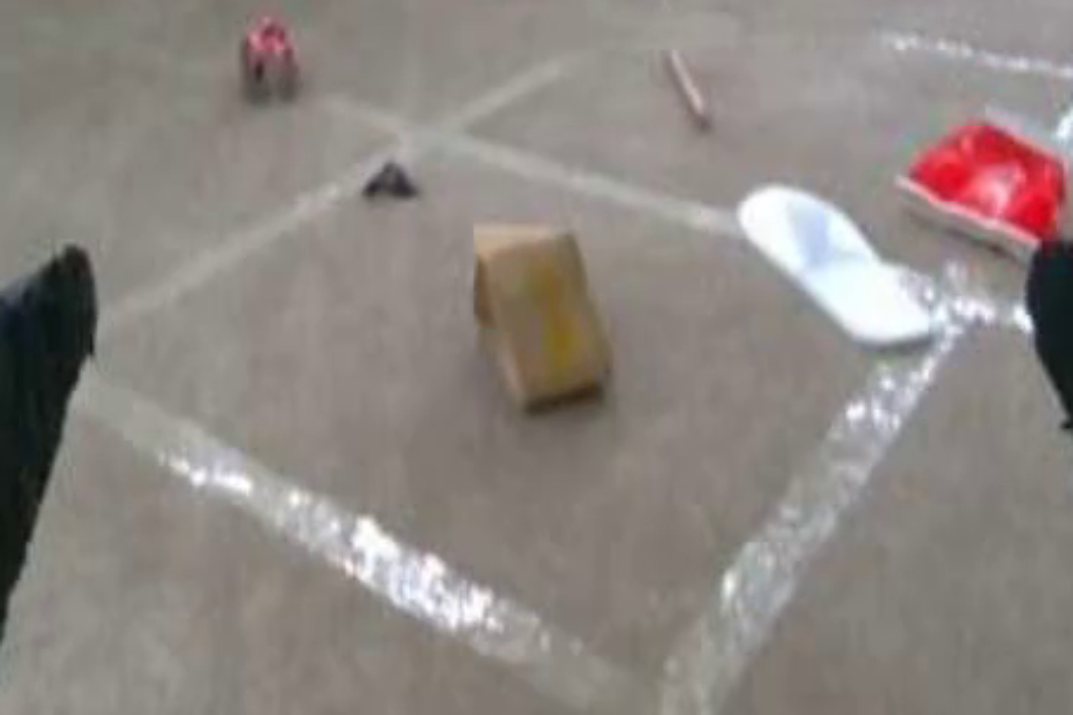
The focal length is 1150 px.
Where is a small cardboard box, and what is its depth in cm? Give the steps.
Location: (531, 292)
Edge pixels: (482, 328), (591, 294)
Span in the image = sqrt((591 - 482)^2 + (328 - 294)^2) = 114 px
Physical span ≈ 8.9 cm
Depth = focal length * physical span / span in the image = 1150 * 8.9 / 114 = 89.8 cm
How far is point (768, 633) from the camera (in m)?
0.712
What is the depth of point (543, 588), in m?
0.753
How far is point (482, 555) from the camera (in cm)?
78.0
